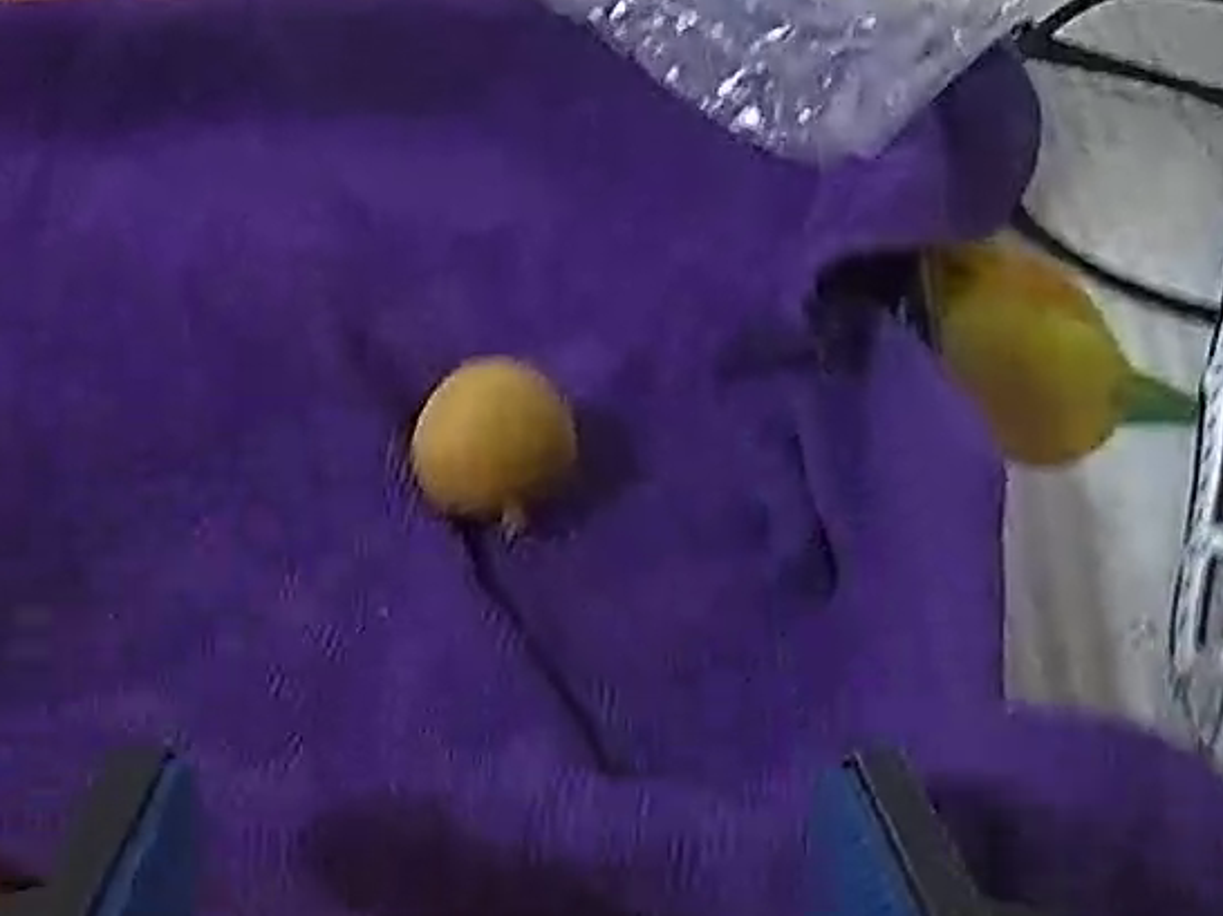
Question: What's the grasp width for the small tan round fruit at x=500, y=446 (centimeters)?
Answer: 2.5 centimeters

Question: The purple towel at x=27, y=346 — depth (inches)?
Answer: 10.1 inches

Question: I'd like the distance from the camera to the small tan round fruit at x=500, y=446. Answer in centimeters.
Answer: 20.4 centimeters

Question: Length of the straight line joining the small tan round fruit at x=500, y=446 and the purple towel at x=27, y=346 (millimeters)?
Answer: 107 millimeters

